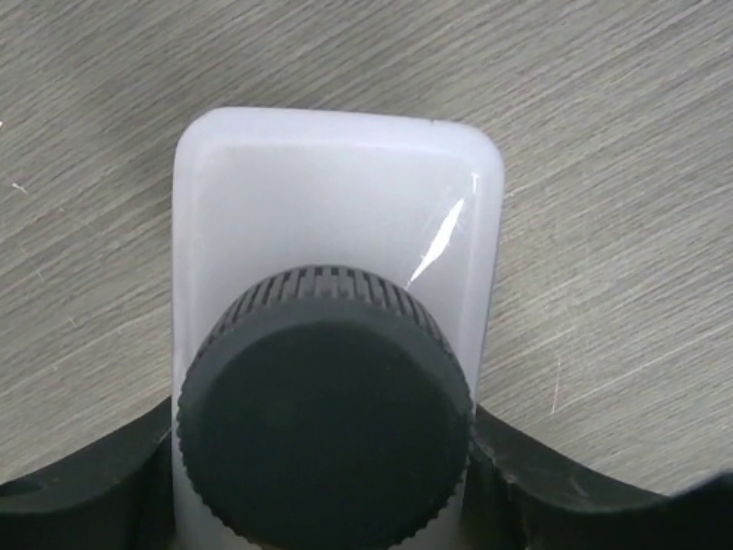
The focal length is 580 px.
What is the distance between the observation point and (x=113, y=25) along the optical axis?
0.720ft

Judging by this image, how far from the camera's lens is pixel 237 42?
0.224 metres

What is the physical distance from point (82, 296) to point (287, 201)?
182mm

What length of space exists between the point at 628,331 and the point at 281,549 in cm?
22.2

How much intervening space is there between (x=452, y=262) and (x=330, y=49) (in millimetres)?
159

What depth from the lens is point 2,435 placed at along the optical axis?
0.248 metres

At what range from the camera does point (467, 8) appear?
0.750ft

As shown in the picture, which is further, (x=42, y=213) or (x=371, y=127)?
(x=42, y=213)

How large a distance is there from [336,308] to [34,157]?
20.4 cm

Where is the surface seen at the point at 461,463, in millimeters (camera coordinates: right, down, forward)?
(13, 26, 78)

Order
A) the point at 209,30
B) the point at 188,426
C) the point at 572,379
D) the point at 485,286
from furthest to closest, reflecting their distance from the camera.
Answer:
the point at 572,379 > the point at 209,30 > the point at 485,286 > the point at 188,426

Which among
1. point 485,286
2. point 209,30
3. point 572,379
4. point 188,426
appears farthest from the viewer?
point 572,379

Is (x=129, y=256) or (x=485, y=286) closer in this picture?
(x=485, y=286)

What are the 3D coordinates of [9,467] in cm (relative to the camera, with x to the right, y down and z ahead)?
(-16.5, 8.9, 25.1)

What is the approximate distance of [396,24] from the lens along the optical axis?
0.746 feet

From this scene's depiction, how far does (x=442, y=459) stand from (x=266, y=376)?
2.6 centimetres

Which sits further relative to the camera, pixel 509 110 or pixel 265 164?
pixel 509 110

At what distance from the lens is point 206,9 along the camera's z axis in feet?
0.725

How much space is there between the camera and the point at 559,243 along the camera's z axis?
249 mm

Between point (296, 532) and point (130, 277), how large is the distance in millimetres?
188

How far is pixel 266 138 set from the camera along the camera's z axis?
92 millimetres

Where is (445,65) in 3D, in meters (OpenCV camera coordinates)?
(0.030, -0.081, 0.232)

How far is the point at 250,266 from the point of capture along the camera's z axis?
9.4cm
